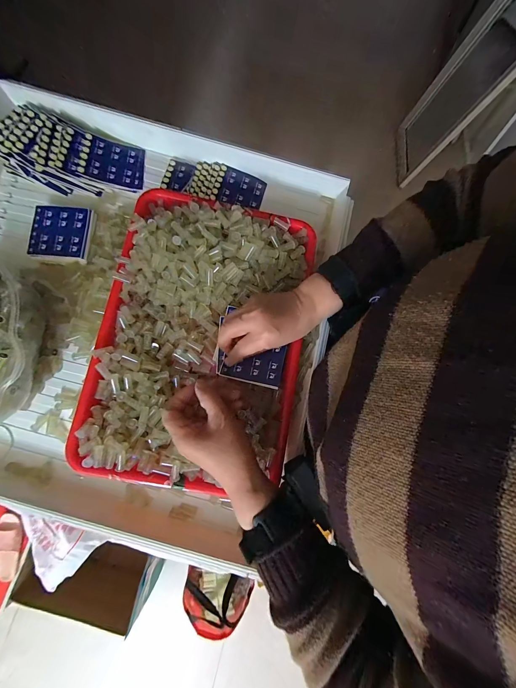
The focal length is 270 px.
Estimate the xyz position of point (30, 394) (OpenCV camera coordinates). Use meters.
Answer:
(-0.315, 0.070, 0.380)

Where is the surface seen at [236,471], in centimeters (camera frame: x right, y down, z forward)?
(-2.1, 12.6, 27.1)

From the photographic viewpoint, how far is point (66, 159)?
41.5 cm

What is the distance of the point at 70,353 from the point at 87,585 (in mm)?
978

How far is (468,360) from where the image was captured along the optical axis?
0.567 ft

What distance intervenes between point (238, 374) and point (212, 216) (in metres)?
0.22

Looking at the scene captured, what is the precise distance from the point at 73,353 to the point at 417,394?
425mm

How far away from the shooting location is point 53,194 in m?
0.43

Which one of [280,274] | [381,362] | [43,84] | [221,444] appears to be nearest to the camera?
[381,362]

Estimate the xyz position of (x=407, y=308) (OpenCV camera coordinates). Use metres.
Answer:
(0.113, -0.027, 0.207)

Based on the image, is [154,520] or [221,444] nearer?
[221,444]

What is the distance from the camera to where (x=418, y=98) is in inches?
54.59

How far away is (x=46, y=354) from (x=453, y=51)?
184.7 cm

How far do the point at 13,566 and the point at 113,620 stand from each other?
570 mm

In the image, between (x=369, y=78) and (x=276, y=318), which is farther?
(x=369, y=78)

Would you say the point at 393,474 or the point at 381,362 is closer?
the point at 393,474

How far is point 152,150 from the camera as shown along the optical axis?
0.46m

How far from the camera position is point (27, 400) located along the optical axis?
380 millimetres

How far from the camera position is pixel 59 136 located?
413 mm

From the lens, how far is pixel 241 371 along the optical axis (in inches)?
14.72

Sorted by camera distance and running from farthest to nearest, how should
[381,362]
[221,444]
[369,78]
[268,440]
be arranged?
[369,78] > [268,440] > [221,444] > [381,362]

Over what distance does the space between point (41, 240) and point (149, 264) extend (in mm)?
182

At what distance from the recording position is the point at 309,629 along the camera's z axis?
0.23 m
